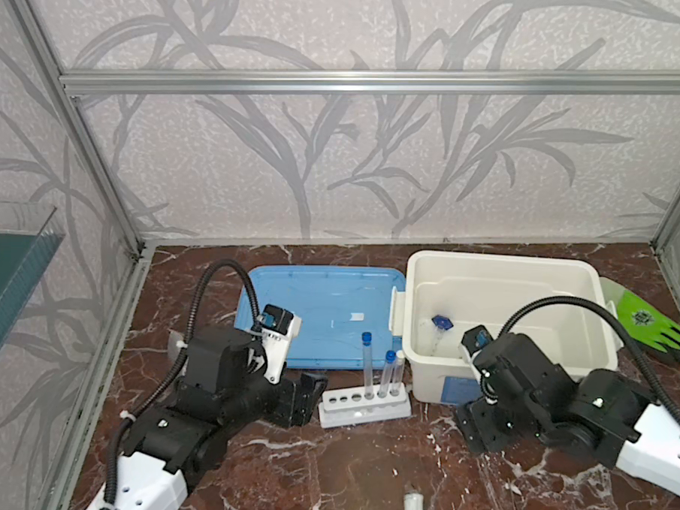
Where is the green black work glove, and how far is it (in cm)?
(640, 321), 109.4 cm
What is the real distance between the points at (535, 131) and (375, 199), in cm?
35.5
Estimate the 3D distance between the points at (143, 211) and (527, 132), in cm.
83.2
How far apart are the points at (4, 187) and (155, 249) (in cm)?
40.2
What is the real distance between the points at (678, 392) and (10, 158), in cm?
120.9
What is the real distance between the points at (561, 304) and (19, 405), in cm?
85.4
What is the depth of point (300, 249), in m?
1.25
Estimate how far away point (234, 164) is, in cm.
113.3
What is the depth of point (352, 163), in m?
1.14
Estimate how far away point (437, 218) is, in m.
1.25
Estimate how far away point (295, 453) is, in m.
0.93
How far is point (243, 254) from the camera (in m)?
1.23
